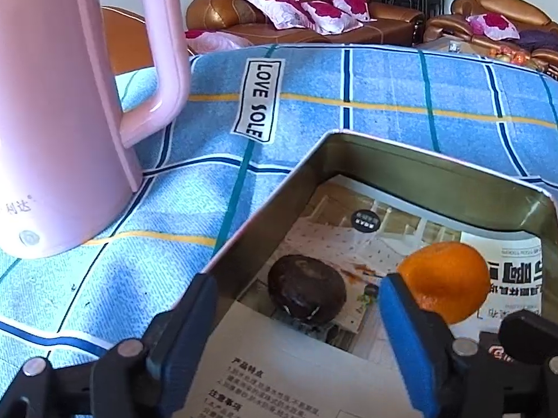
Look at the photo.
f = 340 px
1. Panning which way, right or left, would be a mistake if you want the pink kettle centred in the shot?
Right.
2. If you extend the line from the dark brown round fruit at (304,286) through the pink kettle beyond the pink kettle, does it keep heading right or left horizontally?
Left.
